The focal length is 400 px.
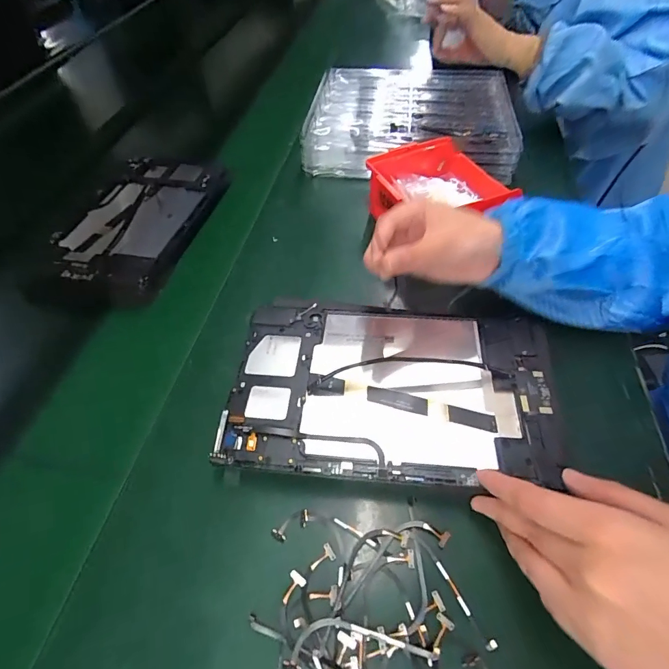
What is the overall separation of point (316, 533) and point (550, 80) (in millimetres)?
599

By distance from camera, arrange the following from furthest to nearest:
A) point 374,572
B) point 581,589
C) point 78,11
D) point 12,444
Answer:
point 78,11 > point 12,444 > point 374,572 > point 581,589

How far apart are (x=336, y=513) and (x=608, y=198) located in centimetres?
76.9

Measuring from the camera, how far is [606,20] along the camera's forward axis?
51.3cm

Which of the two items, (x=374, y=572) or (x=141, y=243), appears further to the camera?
(x=141, y=243)

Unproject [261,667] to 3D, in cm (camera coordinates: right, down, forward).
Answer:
(-4.2, 19.4, 23.3)

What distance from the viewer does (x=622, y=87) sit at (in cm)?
49.0

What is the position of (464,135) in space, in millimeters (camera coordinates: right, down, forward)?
(162, -249, 500)

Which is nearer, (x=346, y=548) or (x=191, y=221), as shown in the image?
(x=346, y=548)

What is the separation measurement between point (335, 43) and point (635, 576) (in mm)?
1079

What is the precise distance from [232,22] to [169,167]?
905 mm

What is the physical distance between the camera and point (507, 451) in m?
0.28

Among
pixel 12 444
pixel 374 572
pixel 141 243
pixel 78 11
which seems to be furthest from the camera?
pixel 78 11

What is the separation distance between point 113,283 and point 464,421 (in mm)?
374

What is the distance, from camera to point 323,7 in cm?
105.5

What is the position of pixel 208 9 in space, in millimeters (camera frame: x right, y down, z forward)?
(-359, -927, 1143)

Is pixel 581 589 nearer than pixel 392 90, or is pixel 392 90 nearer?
pixel 581 589

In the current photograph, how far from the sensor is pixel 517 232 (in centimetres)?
30.3

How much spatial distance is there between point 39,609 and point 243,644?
141 millimetres

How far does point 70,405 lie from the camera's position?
354 millimetres

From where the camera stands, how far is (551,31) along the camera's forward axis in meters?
0.51

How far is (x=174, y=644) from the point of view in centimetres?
25.5

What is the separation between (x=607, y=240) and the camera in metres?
0.31
